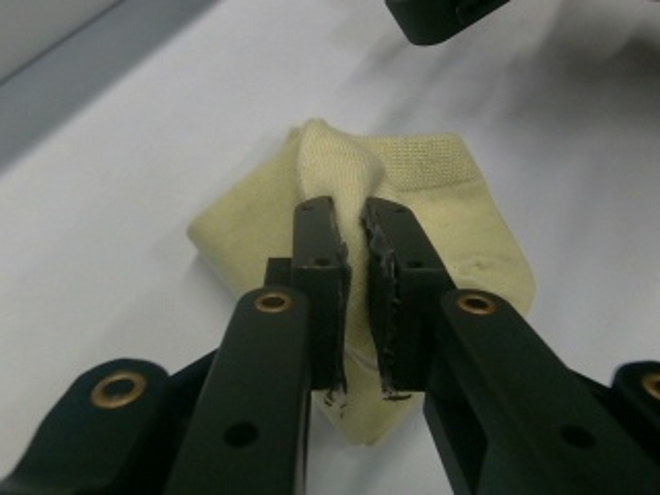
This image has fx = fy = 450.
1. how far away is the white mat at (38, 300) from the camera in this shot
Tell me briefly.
About 13.5 centimetres.
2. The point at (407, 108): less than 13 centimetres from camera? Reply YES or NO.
NO
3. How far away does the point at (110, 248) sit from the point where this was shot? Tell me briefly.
14.5 centimetres, roughly.
